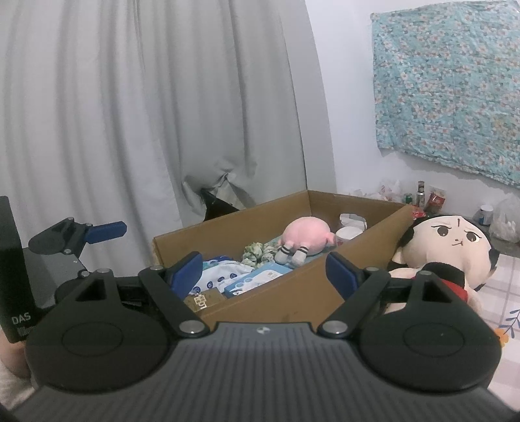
1. How far does the camera sit from the brown cardboard box at x=302, y=295? Roughly is fine.
around 255 mm
2. Estimate the distance from the camera to the pink plush. Roughly is fine.
around 456 mm
3. So how long's the pink plush? Roughly is fine.
around 121 mm
4. What is the distance between the brown cardboard box at x=302, y=295 and the pink plush at x=307, y=235, measured point to point? Roughly is fine.
around 210 mm
